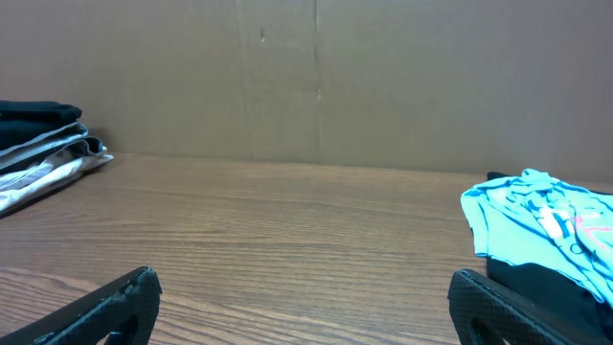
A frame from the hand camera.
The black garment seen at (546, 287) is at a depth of 30.7 cm.
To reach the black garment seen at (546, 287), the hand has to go right.
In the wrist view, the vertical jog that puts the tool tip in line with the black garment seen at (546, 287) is 16.1 cm down.
